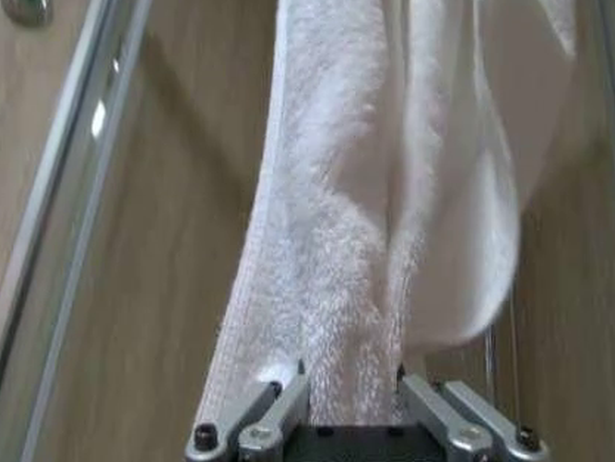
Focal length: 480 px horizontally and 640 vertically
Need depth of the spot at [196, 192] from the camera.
Roughly 1.103 m from the viewpoint.

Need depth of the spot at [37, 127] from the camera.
Roughly 0.925 m from the viewpoint.

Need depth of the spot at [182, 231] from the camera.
Roughly 1.063 m from the viewpoint.

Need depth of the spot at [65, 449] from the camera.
Roughly 0.850 m from the viewpoint.

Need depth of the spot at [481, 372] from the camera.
Roughly 0.999 m from the viewpoint.

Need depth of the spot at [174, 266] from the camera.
Roughly 1.038 m from the viewpoint.

